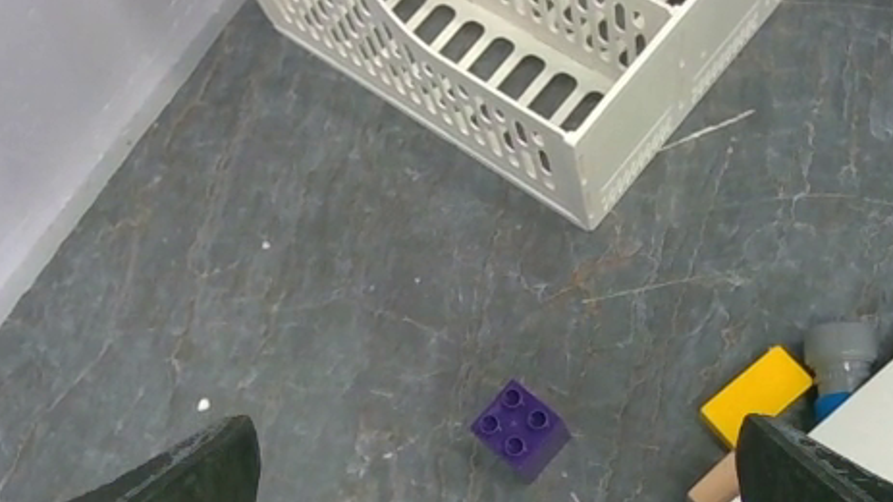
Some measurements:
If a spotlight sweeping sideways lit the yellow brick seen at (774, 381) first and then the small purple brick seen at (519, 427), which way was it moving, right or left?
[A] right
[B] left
B
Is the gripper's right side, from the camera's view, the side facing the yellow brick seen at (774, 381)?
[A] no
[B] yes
B
